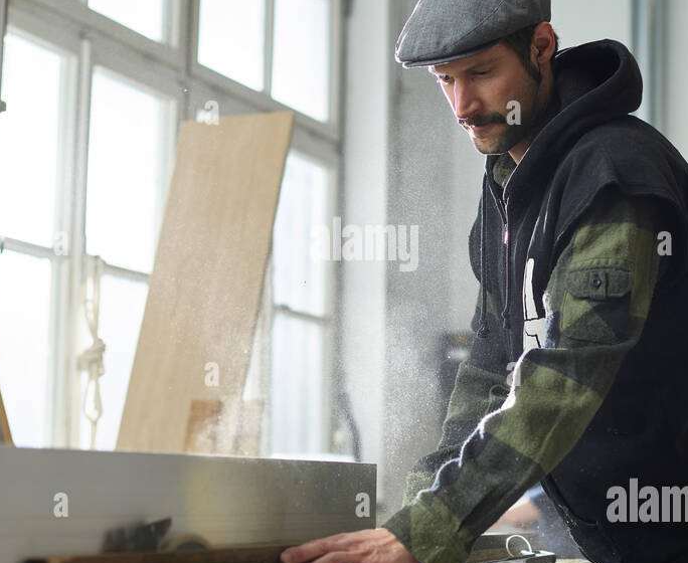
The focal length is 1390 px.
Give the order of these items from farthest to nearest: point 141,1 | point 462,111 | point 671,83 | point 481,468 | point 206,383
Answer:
point 671,83 > point 141,1 > point 206,383 > point 462,111 > point 481,468

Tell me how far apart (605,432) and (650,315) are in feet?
0.46

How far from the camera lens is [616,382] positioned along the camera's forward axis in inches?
59.7

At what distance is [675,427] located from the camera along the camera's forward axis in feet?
4.94

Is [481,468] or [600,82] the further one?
[600,82]

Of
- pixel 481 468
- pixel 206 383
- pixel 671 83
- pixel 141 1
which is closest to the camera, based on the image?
pixel 481 468

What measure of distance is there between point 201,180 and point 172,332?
0.51 m

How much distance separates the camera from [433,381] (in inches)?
215

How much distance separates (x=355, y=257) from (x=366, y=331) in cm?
31

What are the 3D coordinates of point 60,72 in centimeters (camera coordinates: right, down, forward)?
(-86, -63, 424)

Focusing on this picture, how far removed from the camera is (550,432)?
1331 millimetres

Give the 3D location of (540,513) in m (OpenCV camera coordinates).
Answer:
(0.30, 0.36, 2.15)

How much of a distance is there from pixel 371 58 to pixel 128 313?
1903mm

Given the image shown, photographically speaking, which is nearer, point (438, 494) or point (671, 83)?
point (438, 494)

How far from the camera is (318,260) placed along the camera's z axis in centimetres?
574

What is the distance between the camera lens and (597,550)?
5.13ft

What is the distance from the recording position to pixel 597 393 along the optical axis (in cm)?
136

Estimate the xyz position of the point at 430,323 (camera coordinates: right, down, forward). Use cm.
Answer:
(35, 17, 559)

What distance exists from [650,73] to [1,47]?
2.89m

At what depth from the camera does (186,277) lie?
4038 mm

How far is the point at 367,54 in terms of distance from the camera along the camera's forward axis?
19.3ft

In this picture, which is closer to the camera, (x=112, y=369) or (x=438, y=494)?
(x=438, y=494)

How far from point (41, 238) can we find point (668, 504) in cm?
289
